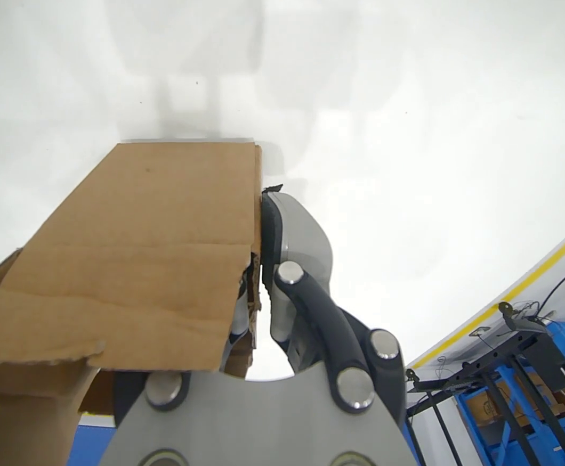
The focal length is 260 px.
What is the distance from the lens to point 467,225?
209 millimetres

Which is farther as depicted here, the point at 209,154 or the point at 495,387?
the point at 495,387

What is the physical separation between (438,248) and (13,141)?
315 millimetres

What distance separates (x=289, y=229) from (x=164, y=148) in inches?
3.39

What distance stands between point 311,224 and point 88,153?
0.482 feet

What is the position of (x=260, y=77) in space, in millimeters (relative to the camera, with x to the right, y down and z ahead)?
(-12, -80, 126)

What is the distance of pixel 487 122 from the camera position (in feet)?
0.494

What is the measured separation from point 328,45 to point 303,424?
0.147 metres

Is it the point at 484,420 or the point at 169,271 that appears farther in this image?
the point at 484,420

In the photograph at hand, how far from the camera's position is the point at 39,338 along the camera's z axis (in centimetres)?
5.4

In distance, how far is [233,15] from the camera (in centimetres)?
10.7

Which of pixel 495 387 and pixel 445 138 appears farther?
pixel 495 387

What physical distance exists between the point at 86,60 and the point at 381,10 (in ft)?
0.478

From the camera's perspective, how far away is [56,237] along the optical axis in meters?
0.076

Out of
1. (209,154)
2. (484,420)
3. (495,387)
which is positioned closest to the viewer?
(209,154)

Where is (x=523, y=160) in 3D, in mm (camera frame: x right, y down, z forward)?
(163, -48, 170)

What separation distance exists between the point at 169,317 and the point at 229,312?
0.56 inches

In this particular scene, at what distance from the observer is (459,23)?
0.377 feet

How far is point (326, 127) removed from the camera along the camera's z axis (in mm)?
147

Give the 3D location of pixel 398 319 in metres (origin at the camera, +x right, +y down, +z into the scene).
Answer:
(0.129, 0.097, 0.301)

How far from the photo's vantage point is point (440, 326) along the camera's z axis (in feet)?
1.044

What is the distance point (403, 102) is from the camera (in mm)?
140

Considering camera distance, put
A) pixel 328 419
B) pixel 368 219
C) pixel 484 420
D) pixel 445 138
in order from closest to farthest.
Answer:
pixel 328 419, pixel 445 138, pixel 368 219, pixel 484 420
